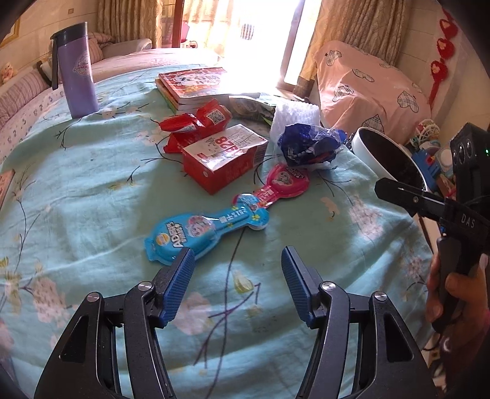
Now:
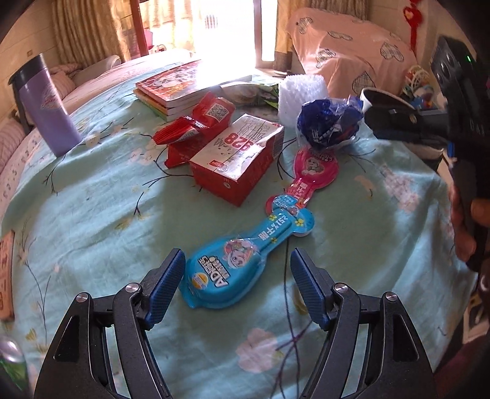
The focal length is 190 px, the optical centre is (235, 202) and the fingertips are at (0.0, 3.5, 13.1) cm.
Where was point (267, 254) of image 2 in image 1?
[221, 234]
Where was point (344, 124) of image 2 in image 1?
[320, 149]
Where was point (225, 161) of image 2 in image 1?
[209, 156]
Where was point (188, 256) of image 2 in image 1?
[159, 220]
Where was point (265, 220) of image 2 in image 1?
[228, 209]
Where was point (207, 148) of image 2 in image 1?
[199, 143]
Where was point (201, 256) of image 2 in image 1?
[169, 222]
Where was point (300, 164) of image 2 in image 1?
[273, 175]
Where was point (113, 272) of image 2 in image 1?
[96, 221]
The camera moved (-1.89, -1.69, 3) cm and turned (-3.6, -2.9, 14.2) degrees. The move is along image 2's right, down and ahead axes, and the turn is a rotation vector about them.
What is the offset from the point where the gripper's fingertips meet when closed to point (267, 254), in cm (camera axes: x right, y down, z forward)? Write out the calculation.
Same point in image 1: (221, 234)
Lens distortion: small
Corrected for the turn = (221, 234) rotated by (3.6, 2.9, -14.2) degrees = (237, 223)
Parallax in y = 223 − 254 = -31 px
Pixels from centre = 223 − 202 = 21 px
Depth = (focal length × move down − pixels from centre × move ahead) ÷ parallax = (190 × (-1.69) − 21 × 3) ÷ (-31) = (-321.1 − 63) ÷ (-31) = -384.1 ÷ (-31) = 12.4 cm
Right of the camera = (x − centre x) × depth ÷ focal length = (267 − 235) × 12.4 ÷ 190 = 2.1 cm
Down from the camera = (y − centre y) × depth ÷ focal length = (254 − 202) × 12.4 ÷ 190 = 3.4 cm
From the fingertips = (right, down, depth) − fingertips = (2.1, 3.4, 12.4) − (0.0, 3.5, 13.1) = (2.1, -0.1, -0.7) cm
Between the fingers? maybe
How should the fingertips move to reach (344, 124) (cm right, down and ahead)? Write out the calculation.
Same point in image 1: (320, 149)
Lens distortion: too large to triangulate
Estimated depth ≈ 13.7 cm
Right of the camera ≈ 9.6 cm
Down from the camera ≈ -6.8 cm
From the fingertips = (right, down, depth) − fingertips = (9.6, -6.8, 13.7) − (0.0, 3.5, 13.1) = (9.6, -10.3, 0.6) cm
Between the fingers? no
